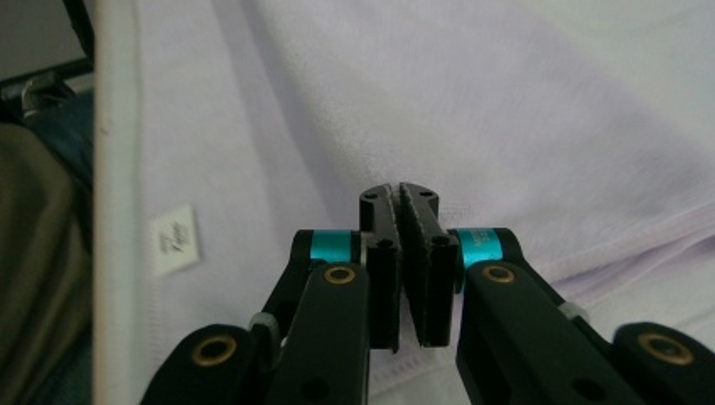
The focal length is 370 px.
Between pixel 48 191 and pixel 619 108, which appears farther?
pixel 48 191

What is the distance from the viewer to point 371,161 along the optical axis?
6.50 inches

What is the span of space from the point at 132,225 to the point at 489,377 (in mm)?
166

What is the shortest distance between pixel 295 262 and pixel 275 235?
0.077 metres

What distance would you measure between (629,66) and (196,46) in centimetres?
25.4

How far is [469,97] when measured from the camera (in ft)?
0.620

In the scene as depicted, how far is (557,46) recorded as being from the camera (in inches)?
8.02

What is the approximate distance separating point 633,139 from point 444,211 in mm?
97

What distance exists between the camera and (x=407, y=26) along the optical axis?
0.727 ft

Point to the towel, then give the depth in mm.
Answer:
[506, 102], 185 mm

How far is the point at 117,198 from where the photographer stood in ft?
0.582

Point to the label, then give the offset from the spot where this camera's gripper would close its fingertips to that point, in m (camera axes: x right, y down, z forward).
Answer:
(176,242), offset (-0.089, 0.011, 0.049)

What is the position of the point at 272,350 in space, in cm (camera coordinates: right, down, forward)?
(-1.5, 2.6, 6.4)

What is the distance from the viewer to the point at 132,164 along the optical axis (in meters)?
0.189

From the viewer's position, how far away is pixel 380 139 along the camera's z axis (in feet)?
0.569

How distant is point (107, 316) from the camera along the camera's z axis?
0.479 feet

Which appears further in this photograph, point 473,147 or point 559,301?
point 473,147

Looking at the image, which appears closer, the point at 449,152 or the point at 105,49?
the point at 449,152

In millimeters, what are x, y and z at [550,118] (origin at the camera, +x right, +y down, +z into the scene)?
(94, -40, 176)
